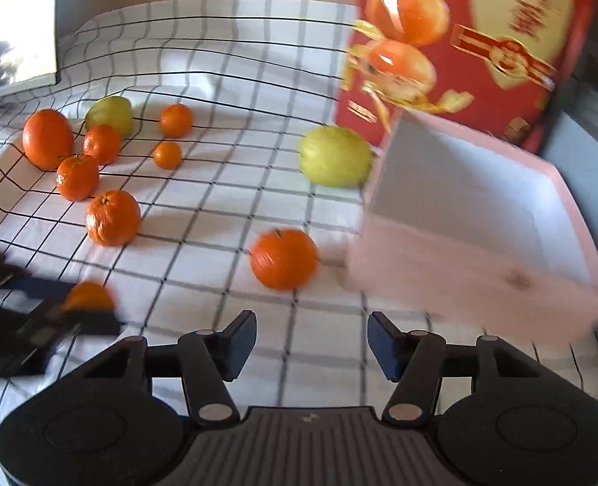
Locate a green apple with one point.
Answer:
(335,156)

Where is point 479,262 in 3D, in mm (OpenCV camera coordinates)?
(106, 11, 168)

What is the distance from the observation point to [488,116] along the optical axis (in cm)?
28.2

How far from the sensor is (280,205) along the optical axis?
28.1 centimetres

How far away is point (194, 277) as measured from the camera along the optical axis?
0.220 m

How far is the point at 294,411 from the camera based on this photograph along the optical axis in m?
0.056

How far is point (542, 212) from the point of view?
0.284 metres

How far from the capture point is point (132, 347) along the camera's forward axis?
0.078 m

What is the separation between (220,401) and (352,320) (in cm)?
15.5

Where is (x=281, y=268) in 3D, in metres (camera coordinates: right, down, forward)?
(-0.011, 0.016, 0.199)

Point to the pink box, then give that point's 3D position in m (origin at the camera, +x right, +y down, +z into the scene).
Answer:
(476, 279), at (0.108, 0.023, 0.176)

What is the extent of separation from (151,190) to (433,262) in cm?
25.5

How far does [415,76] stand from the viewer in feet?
0.952

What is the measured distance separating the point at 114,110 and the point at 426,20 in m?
0.357

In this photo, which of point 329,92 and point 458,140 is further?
point 329,92

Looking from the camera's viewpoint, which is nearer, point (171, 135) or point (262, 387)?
point (262, 387)

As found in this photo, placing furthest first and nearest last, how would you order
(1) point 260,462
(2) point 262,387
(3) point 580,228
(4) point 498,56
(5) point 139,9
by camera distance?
(5) point 139,9 → (4) point 498,56 → (3) point 580,228 → (2) point 262,387 → (1) point 260,462

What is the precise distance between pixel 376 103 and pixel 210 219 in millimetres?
226

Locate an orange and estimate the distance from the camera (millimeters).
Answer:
(284, 258), 199 millimeters

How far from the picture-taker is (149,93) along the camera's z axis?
0.358m

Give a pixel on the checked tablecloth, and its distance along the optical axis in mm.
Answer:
(229, 80), 360 mm
